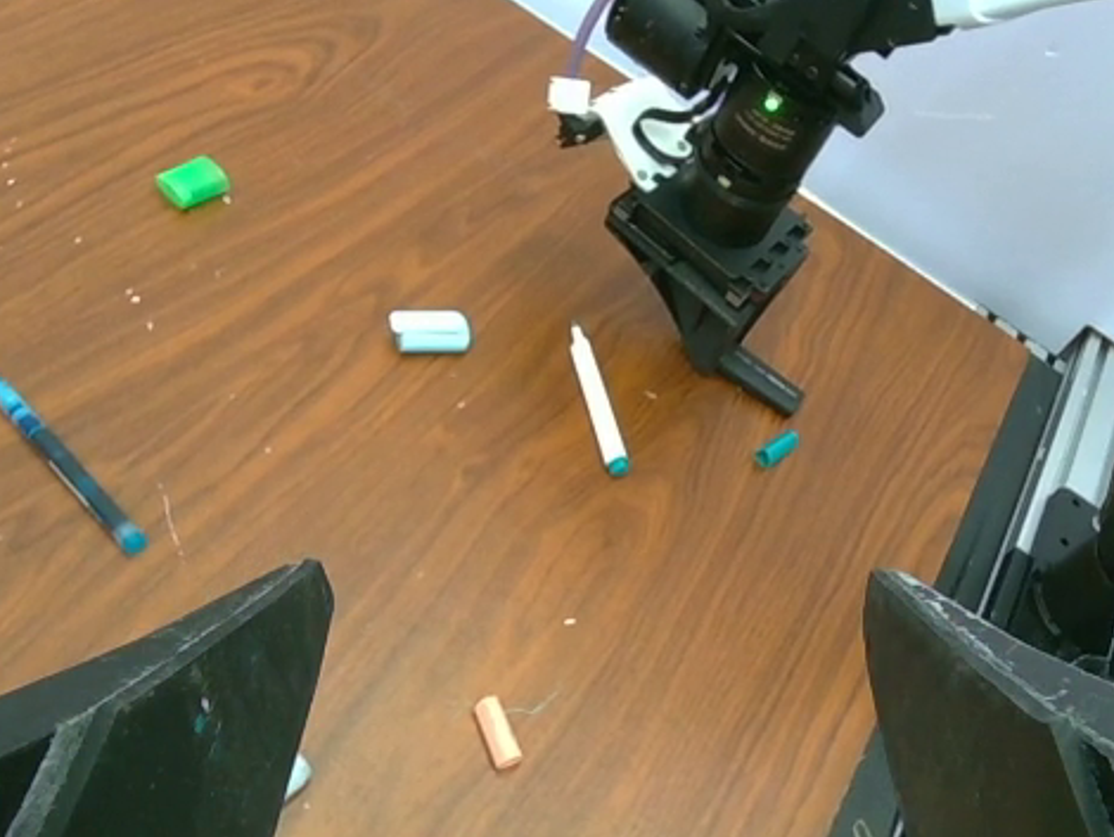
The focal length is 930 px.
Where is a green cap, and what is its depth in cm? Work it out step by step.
Position in the image: (193, 181)
Endpoints: (164, 194), (224, 171)
Span in pixels = √((224 - 164)² + (194 - 171)²) = 64 px
Actual span ≈ 3.6 cm
Depth = focal length · actual span / span in pixels = 930 · 3.6 / 64 = 52.3 cm
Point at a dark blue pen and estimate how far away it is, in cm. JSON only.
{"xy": [131, 537], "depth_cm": 41.1}
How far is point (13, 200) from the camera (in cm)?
50.0
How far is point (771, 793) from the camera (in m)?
0.447
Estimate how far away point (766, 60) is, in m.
0.420
